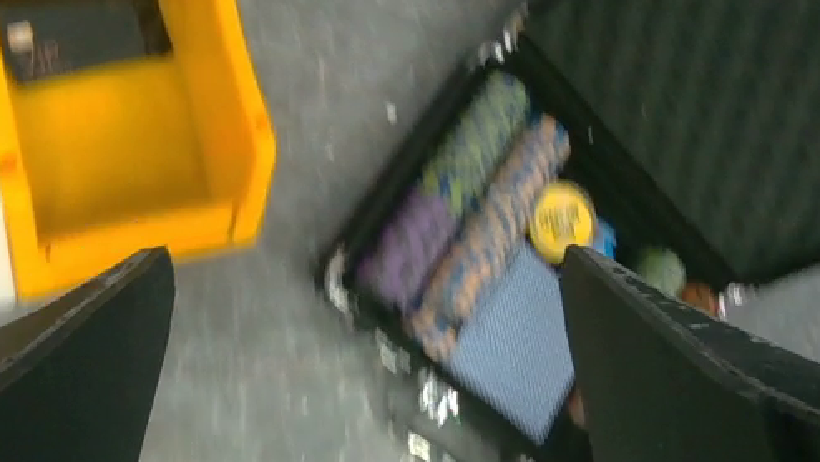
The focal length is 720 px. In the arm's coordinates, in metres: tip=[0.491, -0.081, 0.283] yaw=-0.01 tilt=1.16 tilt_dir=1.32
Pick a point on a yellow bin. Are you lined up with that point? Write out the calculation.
Yellow bin: at (131, 143)
Spot straight below the gripper: (122, 301)
Error right in the picture ≈ -0.002 m
Error up in the picture ≈ 0.084 m
Picture right, in the arm's axes = (cos(yaw), sin(yaw)) = (cos(-0.01), sin(-0.01)) = (1.000, -0.010)
Picture up, in the arm's axes = (-sin(yaw), cos(yaw)) = (0.010, 1.000)
Move = error right * picture right + error up * picture up = -0.002 * (1.000, -0.010) + 0.084 * (0.010, 1.000) = (-0.001, 0.084) m
Target = tip + move = (0.491, -0.081) + (-0.001, 0.084) = (0.490, 0.003) m
Length of the move = sqrt((-0.001)^2 + 0.084^2) = 0.084 m
Lined up (within 0.02 m)? 0.084 >= 0.02, so no
